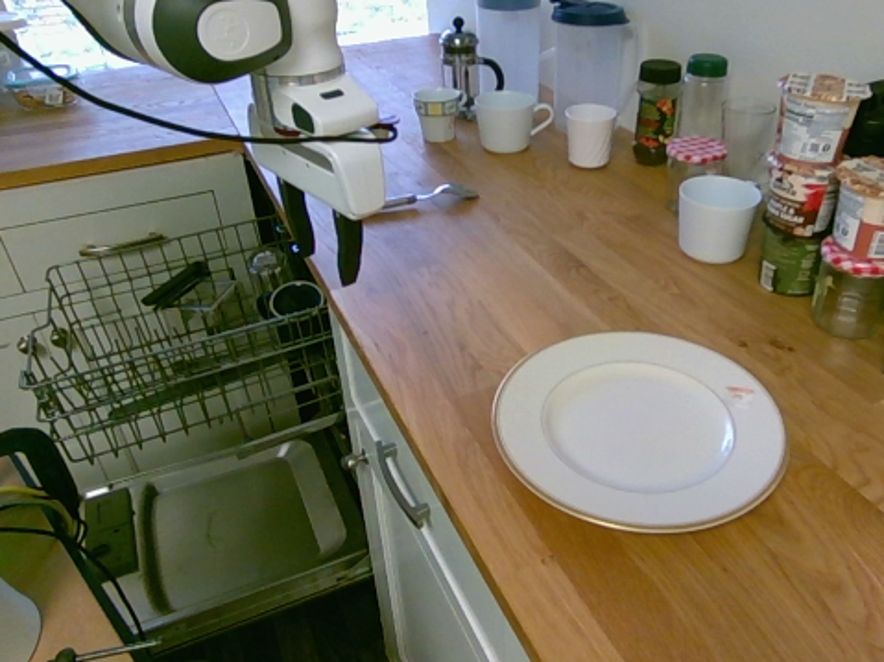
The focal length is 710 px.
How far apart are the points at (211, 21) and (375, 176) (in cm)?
18.2
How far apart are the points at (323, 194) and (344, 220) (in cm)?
3.1
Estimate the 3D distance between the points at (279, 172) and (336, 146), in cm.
14.2
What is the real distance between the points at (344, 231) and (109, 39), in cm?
25.1
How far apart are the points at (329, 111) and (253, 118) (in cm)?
16.0
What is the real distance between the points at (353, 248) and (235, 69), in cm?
21.4
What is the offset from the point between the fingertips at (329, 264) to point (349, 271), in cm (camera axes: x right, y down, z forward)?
3.2, 1.0, -4.0
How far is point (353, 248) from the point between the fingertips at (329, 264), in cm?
7.0
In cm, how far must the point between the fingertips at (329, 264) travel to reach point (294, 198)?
8.0
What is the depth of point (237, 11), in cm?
54.7
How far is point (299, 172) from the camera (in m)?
0.705
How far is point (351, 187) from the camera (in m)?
0.641
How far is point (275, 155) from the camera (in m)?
0.731
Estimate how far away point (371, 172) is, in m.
0.651
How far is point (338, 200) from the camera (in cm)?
66.7
